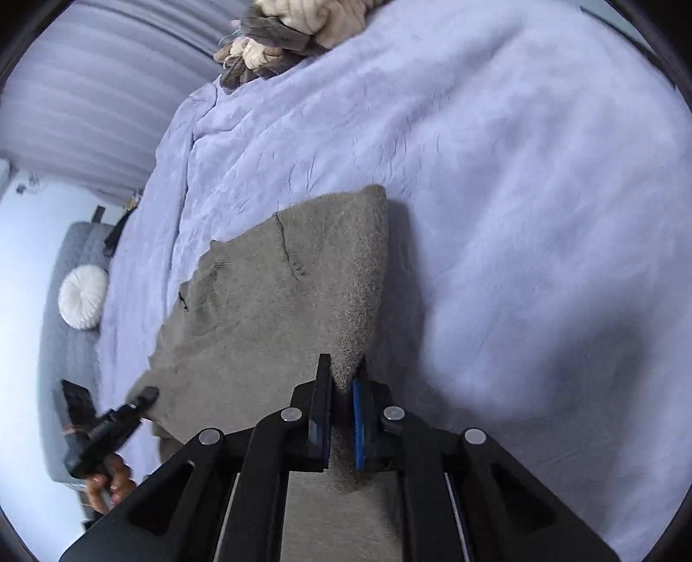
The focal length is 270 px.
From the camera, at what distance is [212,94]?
2.305 feet

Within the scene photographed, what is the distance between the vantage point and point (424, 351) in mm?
130

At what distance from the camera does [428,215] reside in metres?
0.142

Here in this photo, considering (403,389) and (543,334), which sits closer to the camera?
(543,334)

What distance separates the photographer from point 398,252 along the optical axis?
14.9cm

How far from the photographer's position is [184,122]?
786mm

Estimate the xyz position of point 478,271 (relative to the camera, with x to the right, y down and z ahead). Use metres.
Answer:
(0.068, -0.011, 0.119)

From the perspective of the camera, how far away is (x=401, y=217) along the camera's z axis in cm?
15.2

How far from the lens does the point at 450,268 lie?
0.130 metres

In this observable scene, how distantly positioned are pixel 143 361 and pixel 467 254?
1.867 feet

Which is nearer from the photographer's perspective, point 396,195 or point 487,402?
point 487,402

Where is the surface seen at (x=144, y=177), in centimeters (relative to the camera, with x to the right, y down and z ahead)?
(-143.1, -84.5, 142.1)

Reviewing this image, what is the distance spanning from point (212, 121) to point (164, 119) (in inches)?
48.05

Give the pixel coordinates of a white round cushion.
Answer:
(82, 298)

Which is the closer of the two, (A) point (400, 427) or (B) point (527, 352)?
(A) point (400, 427)

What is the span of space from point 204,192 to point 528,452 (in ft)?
1.597

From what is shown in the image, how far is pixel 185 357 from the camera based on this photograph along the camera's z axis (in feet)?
0.925

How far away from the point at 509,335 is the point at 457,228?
0.062 metres
